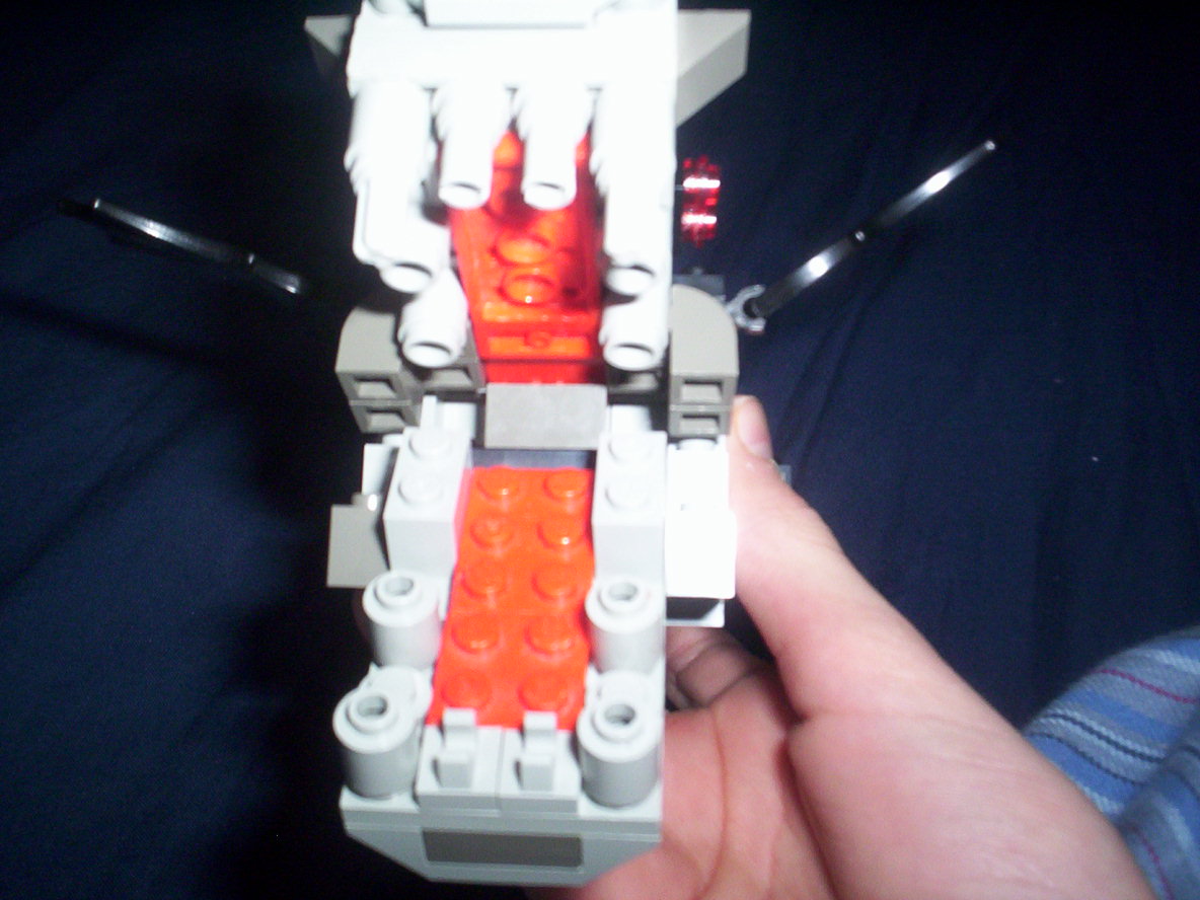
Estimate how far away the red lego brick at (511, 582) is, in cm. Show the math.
Endpoints: (538, 468), (503, 727)
True span ~ 3.0 cm
Span in pixels = sqrt((538 - 503)**2 + (727 - 468)**2) = 261 px
Focal length ~ 1320 px
Distance from the camera = focal length * true span / span in pixels = 1320 * 3.0 / 261 = 15.2 cm
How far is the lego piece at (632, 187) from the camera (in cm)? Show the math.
Endpoints: (632, 78), (632, 298)
True span ~ 2.1 cm
Span in pixels = 298 - 78 = 220 px
Distance from the camera = focal length * true span / span in pixels = 1320 * 2.1 / 220 = 12.6 cm
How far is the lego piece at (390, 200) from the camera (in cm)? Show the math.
Endpoints: (386, 82), (407, 294)
True span ~ 2.1 cm
Span in pixels = sqrt((407 - 386)**2 + (294 - 82)**2) = 213 px
Distance from the camera = focal length * true span / span in pixels = 1320 * 2.1 / 213 = 13.0 cm
